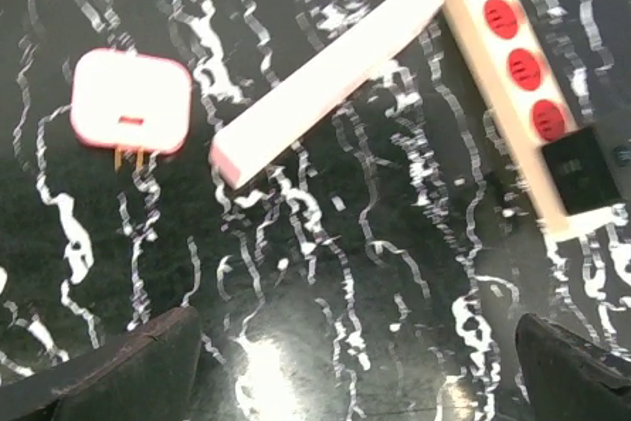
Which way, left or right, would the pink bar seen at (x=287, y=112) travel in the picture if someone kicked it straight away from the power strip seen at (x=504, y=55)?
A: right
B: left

B: left

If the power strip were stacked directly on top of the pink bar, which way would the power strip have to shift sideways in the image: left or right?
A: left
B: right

A: left

